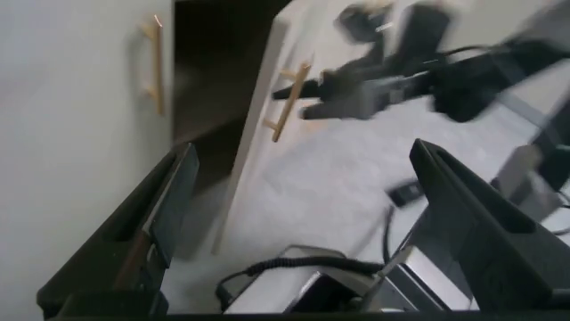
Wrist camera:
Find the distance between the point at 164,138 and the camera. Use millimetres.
508

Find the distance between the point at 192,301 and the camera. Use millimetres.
788

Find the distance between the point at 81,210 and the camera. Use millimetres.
484

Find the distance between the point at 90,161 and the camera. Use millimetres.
423

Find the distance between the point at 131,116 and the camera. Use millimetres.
419

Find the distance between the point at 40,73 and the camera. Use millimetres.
292

